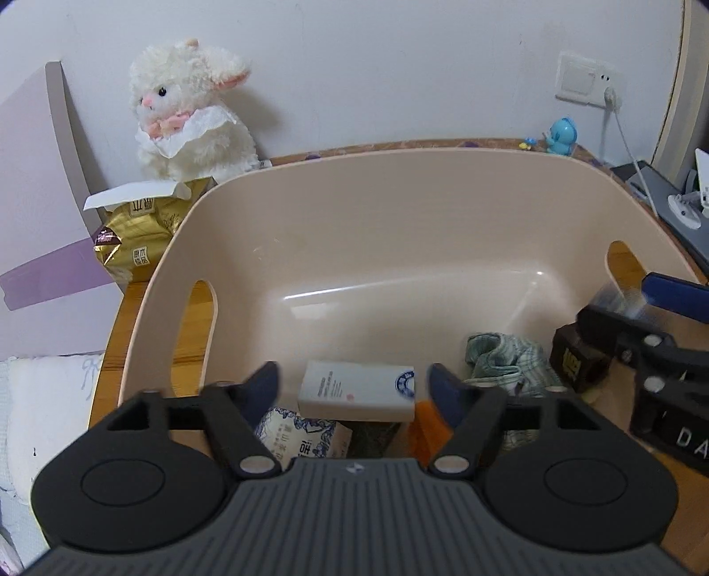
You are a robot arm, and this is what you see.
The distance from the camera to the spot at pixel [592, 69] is 37.9 centimeters.
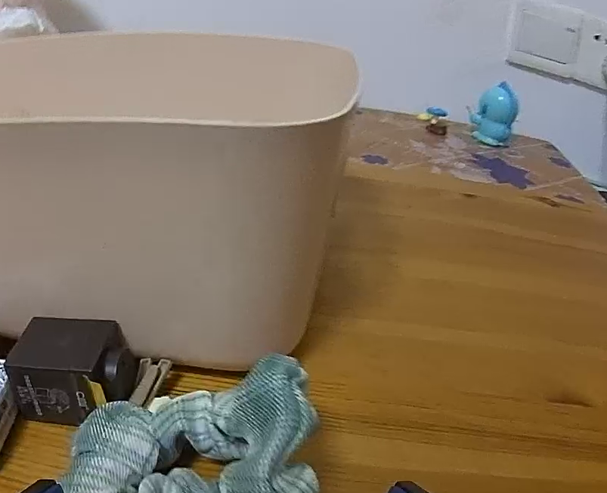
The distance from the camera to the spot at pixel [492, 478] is 20.8 centimeters.
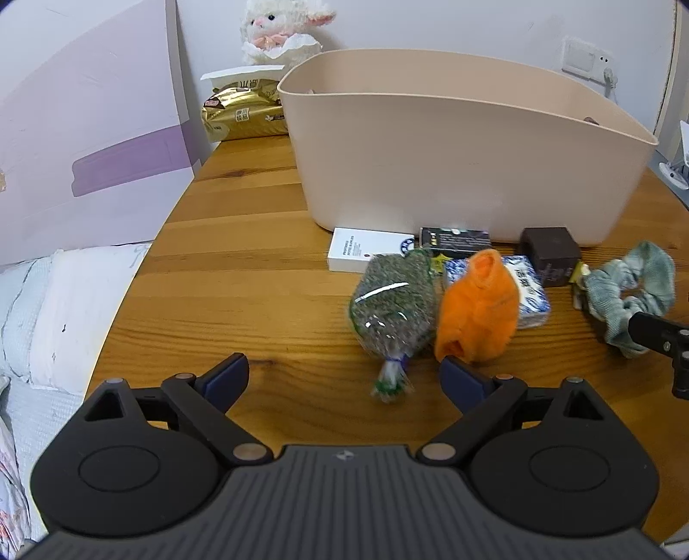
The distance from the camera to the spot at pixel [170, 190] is 58.8 centimeters.
